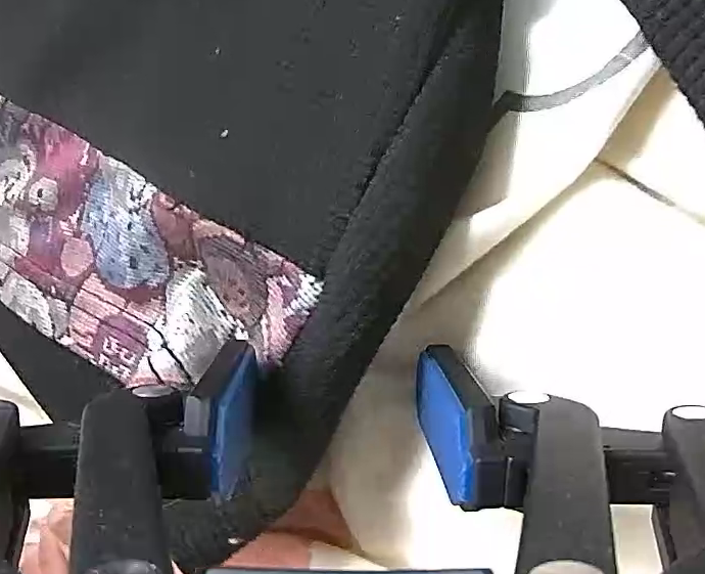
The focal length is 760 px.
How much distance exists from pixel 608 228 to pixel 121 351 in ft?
0.421

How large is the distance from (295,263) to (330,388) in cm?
3.4

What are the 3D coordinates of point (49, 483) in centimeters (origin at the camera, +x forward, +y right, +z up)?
(8.9, -3.8, -2.6)

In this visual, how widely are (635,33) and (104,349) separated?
0.511 ft

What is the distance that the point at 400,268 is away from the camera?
151mm

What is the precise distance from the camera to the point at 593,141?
0.146m

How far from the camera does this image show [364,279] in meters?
0.150

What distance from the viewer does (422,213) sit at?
150 millimetres

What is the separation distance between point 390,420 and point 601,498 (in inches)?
3.79

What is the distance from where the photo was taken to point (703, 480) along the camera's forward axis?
0.247ft

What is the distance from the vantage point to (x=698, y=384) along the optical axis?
0.138 metres

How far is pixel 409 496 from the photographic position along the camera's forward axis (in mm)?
166

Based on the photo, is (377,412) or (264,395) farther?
(377,412)

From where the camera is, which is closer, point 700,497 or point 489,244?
point 700,497

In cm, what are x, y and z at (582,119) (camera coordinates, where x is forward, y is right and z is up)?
(14.7, 4.7, 3.3)

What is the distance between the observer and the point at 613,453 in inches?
3.48
